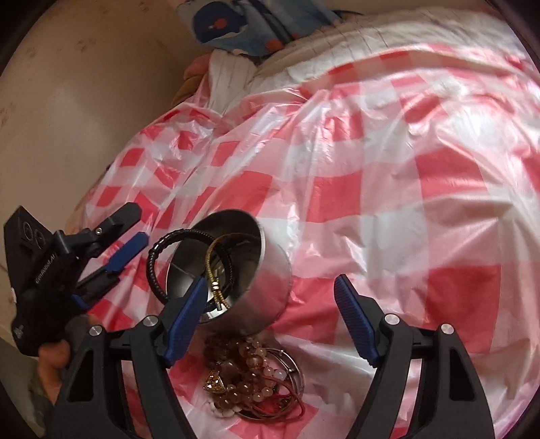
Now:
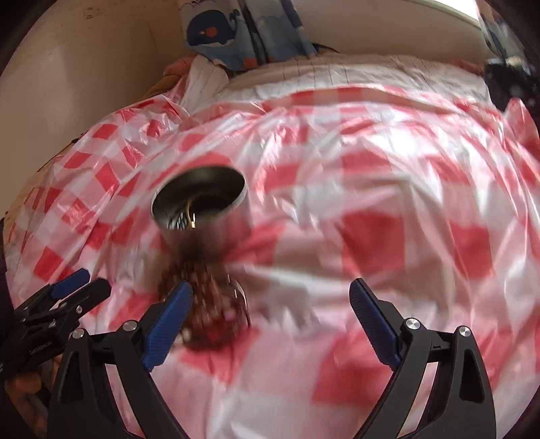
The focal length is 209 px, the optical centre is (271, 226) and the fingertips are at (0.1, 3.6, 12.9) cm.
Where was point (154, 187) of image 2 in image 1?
[191, 220]
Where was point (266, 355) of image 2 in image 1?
[320, 434]
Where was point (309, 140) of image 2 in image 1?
[366, 132]
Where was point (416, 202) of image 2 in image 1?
[518, 245]
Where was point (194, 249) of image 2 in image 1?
[236, 321]
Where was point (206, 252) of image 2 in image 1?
[251, 322]
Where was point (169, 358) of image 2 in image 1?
[217, 429]
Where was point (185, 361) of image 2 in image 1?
[235, 431]
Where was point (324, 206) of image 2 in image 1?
[403, 250]
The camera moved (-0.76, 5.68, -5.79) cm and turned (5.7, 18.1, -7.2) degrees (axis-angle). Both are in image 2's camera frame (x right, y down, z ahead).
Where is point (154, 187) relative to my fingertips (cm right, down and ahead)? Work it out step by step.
Match in image 1: (191, 220)
Lens distortion: too large to triangulate
Depth by eye ≈ 27.9 cm
Right of the camera ≈ -17.8 cm
Down from the camera ≈ -6.0 cm
From the fingertips = (right, down, depth) − fingertips = (-17.8, -6.0, 27.9) − (0.1, 3.6, 12.9) = (-17.9, -9.6, 15.0) cm
Between the fingers? no
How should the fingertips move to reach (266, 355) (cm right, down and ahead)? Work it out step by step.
Match in image 1: (320, 434)
Lens distortion: too large to triangulate
Depth by eye ≈ 12.6 cm
Right of the camera ≈ -0.3 cm
Down from the camera ≈ 9.0 cm
From the fingertips = (right, down, depth) − fingertips = (-0.3, 9.0, 12.6) − (0.1, 3.6, 12.9) = (-0.4, 5.4, -0.3) cm
Between the fingers? no
